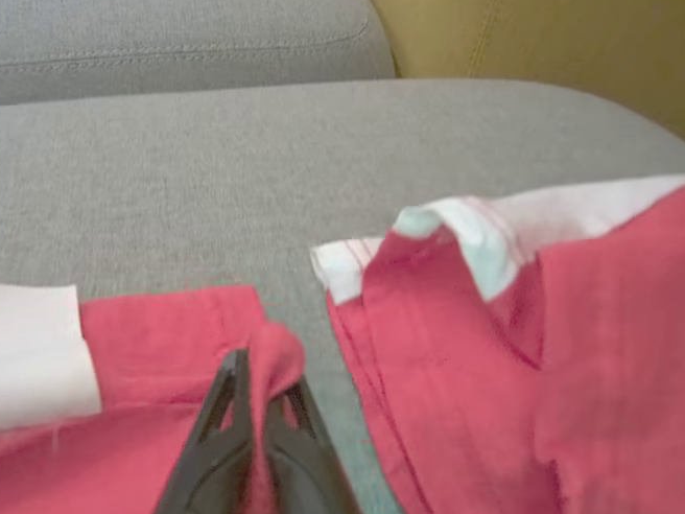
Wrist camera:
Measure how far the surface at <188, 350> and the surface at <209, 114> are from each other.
About 16.3 centimetres.
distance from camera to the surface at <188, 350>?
About 12.6 centimetres.
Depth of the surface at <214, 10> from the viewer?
About 40.7 centimetres.
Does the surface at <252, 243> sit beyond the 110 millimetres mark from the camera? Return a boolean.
True
